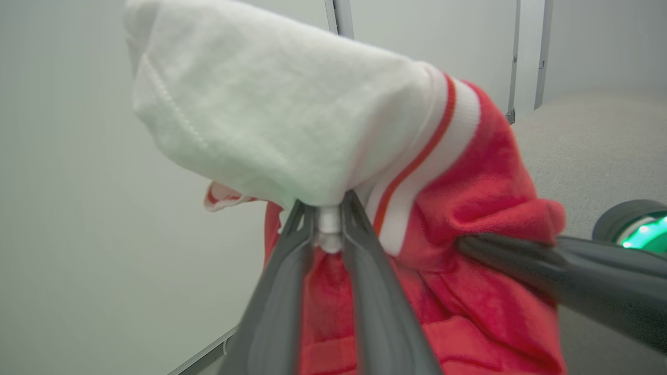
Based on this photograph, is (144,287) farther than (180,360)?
No

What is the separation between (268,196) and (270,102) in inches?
1.42

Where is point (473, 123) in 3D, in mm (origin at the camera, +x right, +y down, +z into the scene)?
(43, -17, 77)

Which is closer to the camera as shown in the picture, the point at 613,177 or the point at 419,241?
the point at 419,241

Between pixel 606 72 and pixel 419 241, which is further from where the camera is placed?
pixel 606 72

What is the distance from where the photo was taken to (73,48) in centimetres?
36.5

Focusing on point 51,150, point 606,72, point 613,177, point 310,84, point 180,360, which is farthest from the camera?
point 606,72

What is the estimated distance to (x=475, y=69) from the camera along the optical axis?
1055mm

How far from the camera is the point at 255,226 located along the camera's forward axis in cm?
63.3

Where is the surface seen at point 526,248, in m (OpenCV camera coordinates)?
(0.062, 0.022, 0.081)

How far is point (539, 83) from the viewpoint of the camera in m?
1.303

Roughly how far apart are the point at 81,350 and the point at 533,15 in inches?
78.80

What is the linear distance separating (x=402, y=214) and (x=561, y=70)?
5.483 ft

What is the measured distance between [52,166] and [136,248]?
198 millimetres

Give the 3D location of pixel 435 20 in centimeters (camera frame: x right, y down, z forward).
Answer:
(33.8, -53.3, 83.1)

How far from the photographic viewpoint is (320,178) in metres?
0.081

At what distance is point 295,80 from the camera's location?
0.076 metres

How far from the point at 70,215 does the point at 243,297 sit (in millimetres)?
410

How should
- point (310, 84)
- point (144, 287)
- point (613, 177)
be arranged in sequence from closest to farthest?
point (310, 84) → point (613, 177) → point (144, 287)

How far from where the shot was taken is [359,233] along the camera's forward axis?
0.241 ft

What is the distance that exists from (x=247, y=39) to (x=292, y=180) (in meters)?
0.046

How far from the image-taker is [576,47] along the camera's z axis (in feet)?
3.703

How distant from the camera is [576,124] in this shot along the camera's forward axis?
0.661 meters
